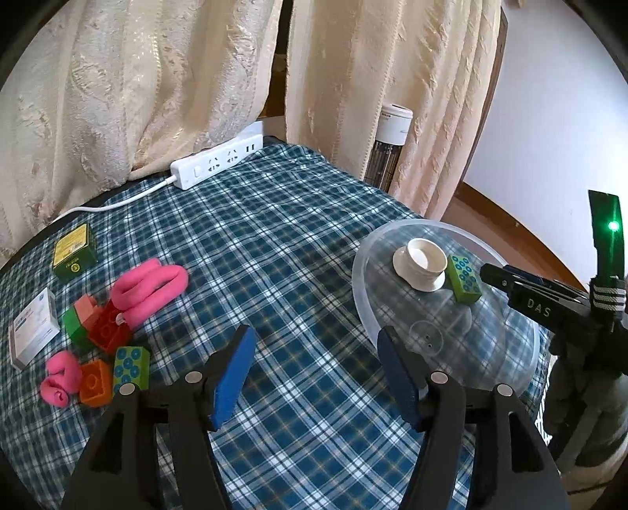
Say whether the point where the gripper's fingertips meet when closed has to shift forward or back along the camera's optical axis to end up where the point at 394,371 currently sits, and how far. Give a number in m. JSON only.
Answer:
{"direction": "back", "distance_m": 0.043}

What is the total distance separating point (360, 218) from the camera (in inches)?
12.12

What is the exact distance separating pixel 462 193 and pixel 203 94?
2.59 m

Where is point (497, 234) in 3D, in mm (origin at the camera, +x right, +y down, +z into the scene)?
(1732, -296, 1800)

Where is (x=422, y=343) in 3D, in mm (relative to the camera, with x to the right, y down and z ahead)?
(97, 70, 196)

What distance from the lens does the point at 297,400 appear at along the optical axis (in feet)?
0.51

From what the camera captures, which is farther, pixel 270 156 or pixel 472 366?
pixel 270 156

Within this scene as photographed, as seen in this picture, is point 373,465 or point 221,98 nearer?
point 373,465

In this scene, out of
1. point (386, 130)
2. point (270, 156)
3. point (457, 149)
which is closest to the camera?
point (270, 156)

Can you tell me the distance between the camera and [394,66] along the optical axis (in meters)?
0.55

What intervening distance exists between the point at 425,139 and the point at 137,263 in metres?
1.07

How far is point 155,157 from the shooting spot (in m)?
0.32

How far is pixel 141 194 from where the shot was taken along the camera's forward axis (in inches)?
11.01

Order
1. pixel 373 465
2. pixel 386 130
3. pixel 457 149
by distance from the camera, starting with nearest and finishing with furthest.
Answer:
1. pixel 373 465
2. pixel 386 130
3. pixel 457 149

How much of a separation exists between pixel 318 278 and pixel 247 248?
3.27 inches

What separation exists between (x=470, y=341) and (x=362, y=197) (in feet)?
0.82

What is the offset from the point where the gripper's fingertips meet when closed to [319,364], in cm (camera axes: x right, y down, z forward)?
(0.3, 4.2, 4.7)

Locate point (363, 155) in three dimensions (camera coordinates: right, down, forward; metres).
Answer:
(0.113, -0.256, 0.514)

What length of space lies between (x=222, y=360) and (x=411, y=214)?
0.32m

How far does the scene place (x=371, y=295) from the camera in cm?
22.9

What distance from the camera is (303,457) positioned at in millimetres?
126

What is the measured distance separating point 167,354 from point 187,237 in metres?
0.14

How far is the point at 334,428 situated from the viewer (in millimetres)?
143

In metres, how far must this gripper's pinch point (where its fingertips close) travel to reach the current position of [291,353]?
0.06

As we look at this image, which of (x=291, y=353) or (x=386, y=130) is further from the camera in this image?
(x=386, y=130)

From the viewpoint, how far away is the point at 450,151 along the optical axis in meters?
1.05

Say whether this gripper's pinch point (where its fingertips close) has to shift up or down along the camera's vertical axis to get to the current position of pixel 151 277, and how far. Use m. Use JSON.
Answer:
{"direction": "up", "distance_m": 0.025}
